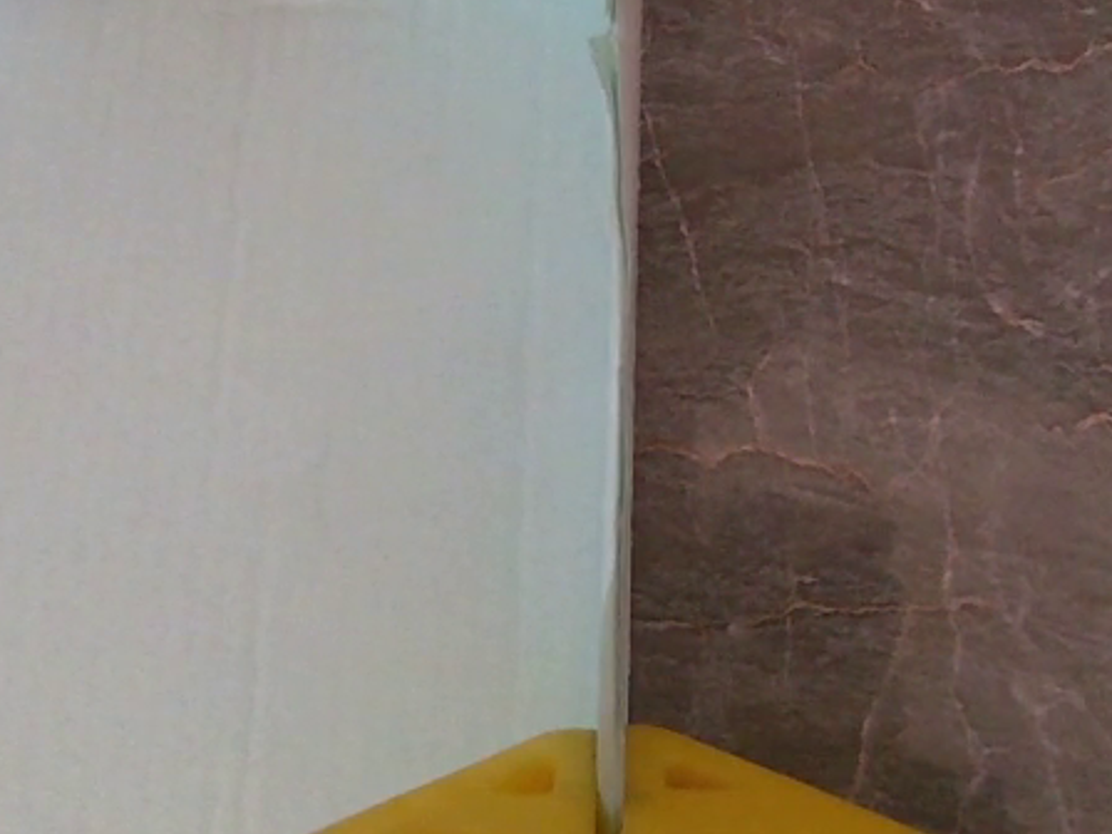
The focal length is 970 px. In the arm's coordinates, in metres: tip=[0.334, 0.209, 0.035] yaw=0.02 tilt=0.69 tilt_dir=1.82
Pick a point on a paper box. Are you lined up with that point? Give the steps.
Paper box: at (279, 368)
Going straight down, the gripper lands at: (641, 750)
Offset right in the image ≈ -0.046 m
Offset up in the image ≈ 0.046 m
Image right, in the arm's axes = (cos(yaw), sin(yaw)) = (cos(0.02), sin(0.02)) = (1.000, 0.020)
Image up, in the arm's axes = (-sin(yaw), cos(yaw)) = (-0.020, 1.000)
Move = offset right * image right + offset up * image up = -0.046 * (1.000, 0.020) + 0.046 * (-0.020, 1.000) = (-0.047, 0.045) m
Target = tip + move = (0.334, 0.209) + (-0.047, 0.045) = (0.287, 0.254) m
Distance to move = sqrt((-0.047)^2 + 0.045^2) = 0.065 m
Lined up (within 0.02 m)? 0.065 >= 0.02, so no
